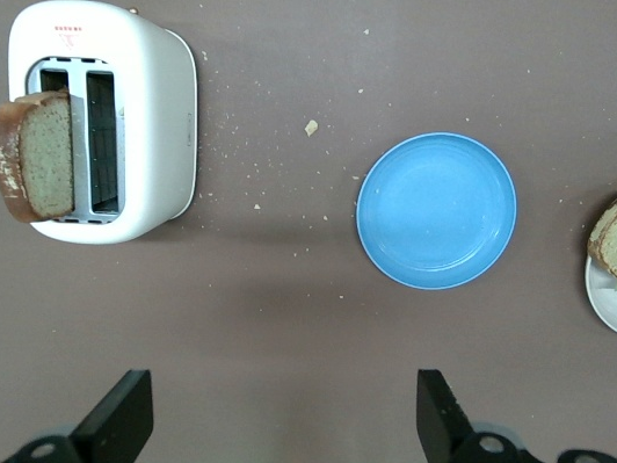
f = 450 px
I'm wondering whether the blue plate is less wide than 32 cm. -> yep
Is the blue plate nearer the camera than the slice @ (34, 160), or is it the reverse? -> the slice
